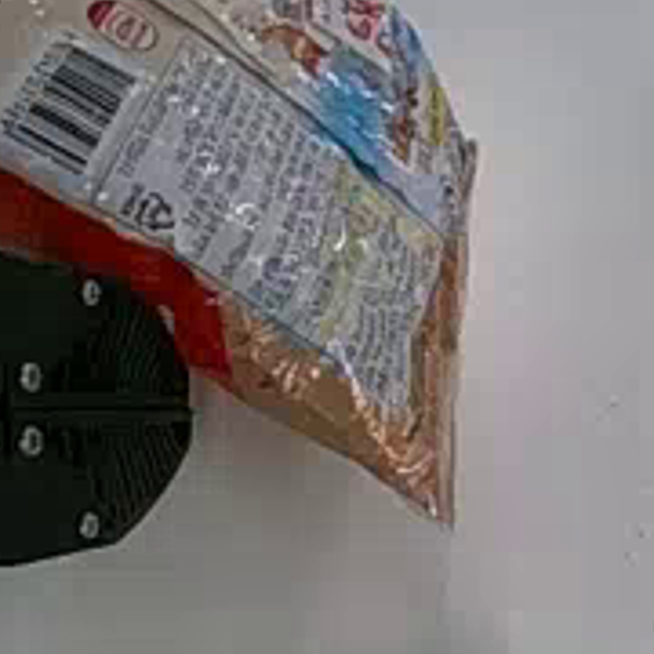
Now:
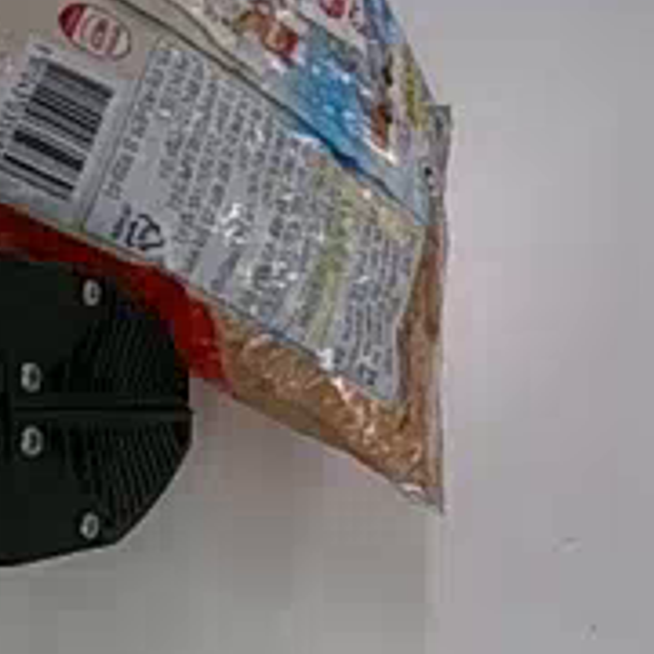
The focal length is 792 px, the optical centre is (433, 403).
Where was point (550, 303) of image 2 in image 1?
[568, 197]
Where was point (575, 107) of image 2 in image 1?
[564, 18]
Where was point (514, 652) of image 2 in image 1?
[582, 507]
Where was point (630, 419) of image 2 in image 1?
out of view
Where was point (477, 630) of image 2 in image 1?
[547, 488]
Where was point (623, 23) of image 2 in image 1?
out of view
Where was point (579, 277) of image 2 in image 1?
[590, 173]
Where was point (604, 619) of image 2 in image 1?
out of view
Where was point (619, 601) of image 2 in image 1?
out of view
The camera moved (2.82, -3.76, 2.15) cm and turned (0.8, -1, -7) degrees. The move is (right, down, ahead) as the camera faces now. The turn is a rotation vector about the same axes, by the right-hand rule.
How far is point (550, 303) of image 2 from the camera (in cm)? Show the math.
In image 1: (568, 197)
Lens distortion: small
Without the rotation = (568, 197) rotated by (-0.8, 1, 7) degrees = (605, 227)
Parallax in y = 227 - 303 = -76 px
Pixels from centre = 227 - 403 = -176 px
Depth = (focal length · move down - pixels from centre · move ahead) / parallax = (792 · (-3.76) - (-176) · 2.15) / (-76) = (-2977.92 - (-378.4)) / (-76) = -2599.52 / (-76) = 34.2 cm
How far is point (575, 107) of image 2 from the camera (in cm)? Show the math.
In image 1: (564, 18)
Lens distortion: small
Without the rotation = (564, 18) rotated by (-0.8, 1, 7) degrees = (623, 50)
Parallax in y = 50 - 107 = -57 px
Pixels from centre = 50 - 403 = -353 px
Depth = (focal length · move down - pixels from centre · move ahead) / parallax = (792 · (-3.76) - (-353) · 2.15) / (-57) = (-2977.92 - (-758.95)) / (-57) = -2218.97 / (-57) = 38.9 cm
